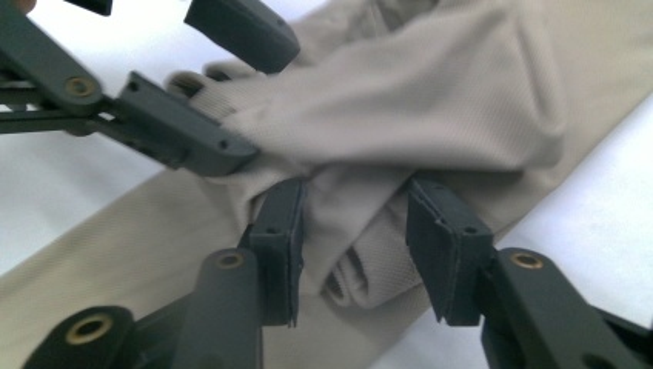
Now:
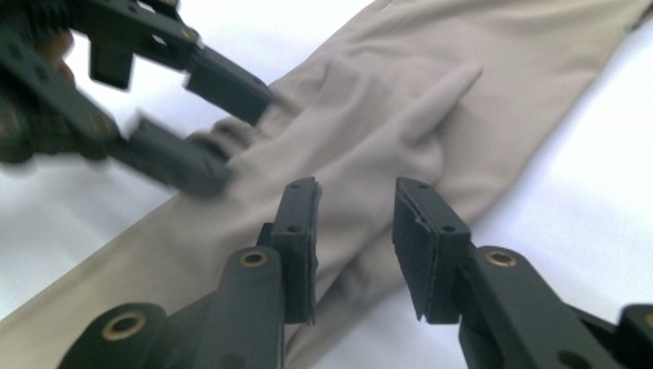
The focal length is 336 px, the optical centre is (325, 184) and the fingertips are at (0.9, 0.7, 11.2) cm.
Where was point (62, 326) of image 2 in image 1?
[43, 307]
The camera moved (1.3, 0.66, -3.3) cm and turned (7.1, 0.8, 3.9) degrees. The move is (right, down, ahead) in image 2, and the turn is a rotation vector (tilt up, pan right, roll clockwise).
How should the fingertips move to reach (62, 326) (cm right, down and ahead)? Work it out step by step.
Same point in image 1: (43, 307)
Lens distortion: small
With the camera's turn undone = (43, 307) rotated by (-7.1, -0.8, -3.9) degrees = (29, 380)
Shift in y = 380 - 326 = 54 px
Pixels from centre = 380 - 184 = 196 px
Depth = (focal length × move down - pixels from centre × move ahead) / shift = (336 × 0.66 - 196 × (-3.3)) / 54 = (221.76 - (-646.8)) / 54 = 868.56 / 54 = 16.1 cm
Right of the camera ≈ -12.8 cm
Down from the camera ≈ 6.9 cm
Offset = (right, down, depth) - fingertips = (-12.8, 6.9, 16.1) - (0.9, 0.7, 11.2) = (-13.7, 6.2, 4.9) cm
Between the fingers? no
